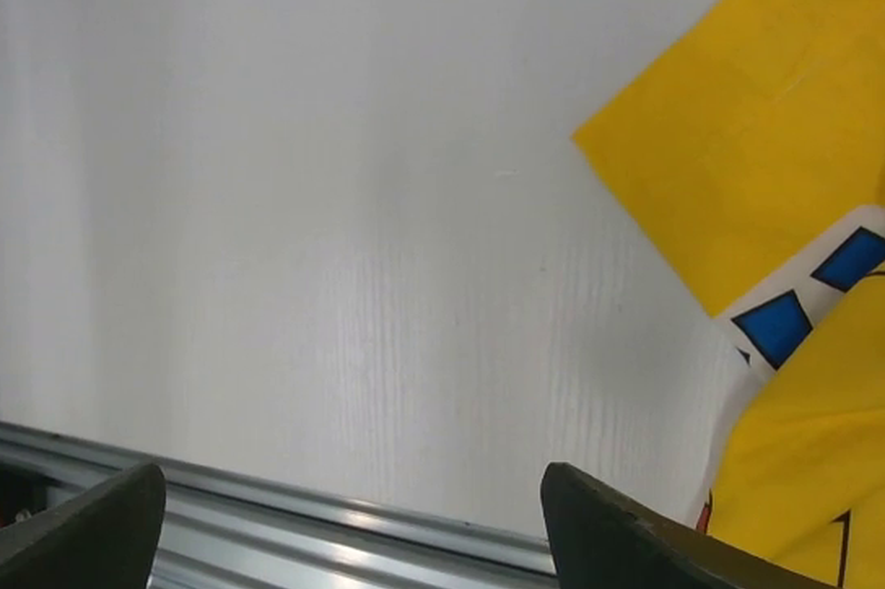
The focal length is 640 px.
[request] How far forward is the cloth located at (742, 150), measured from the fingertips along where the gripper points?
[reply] 6 in forward.
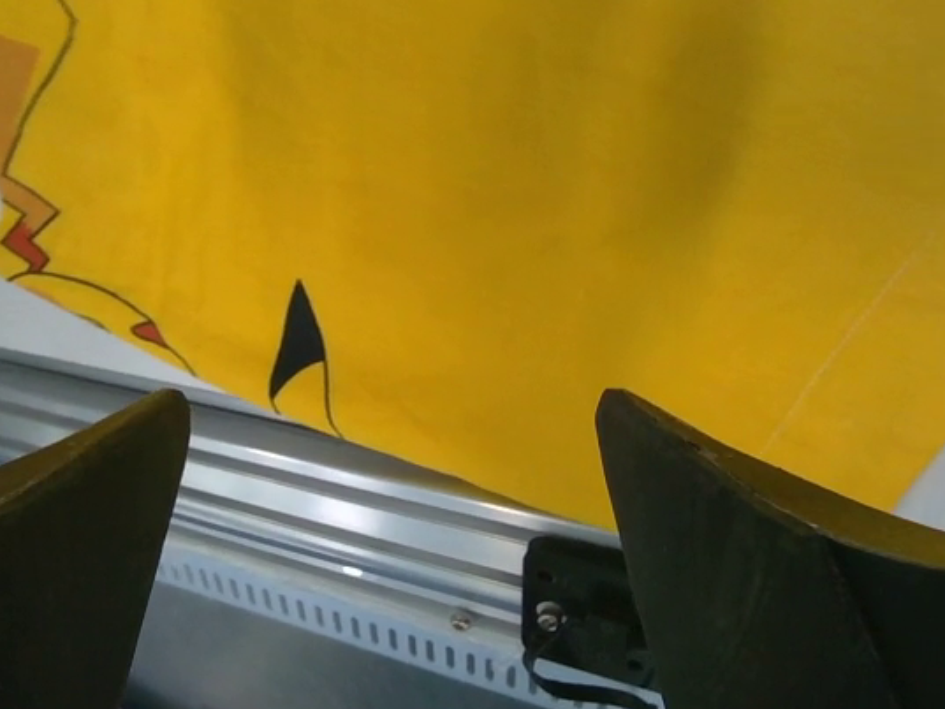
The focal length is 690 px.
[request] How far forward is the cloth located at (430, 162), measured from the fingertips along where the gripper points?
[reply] 4 in forward.
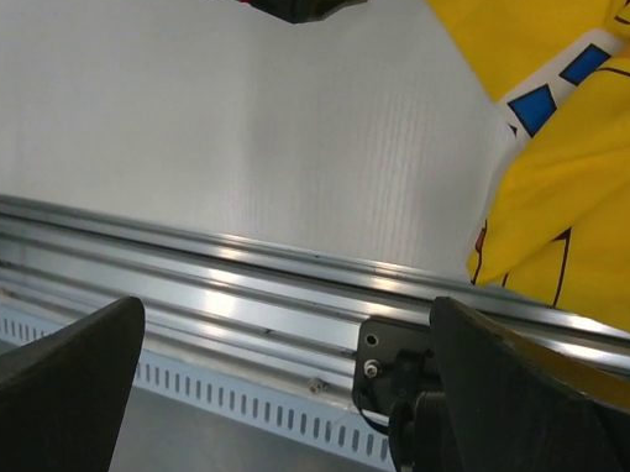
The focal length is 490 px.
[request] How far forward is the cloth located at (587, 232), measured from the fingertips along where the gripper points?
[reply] 4 in forward.
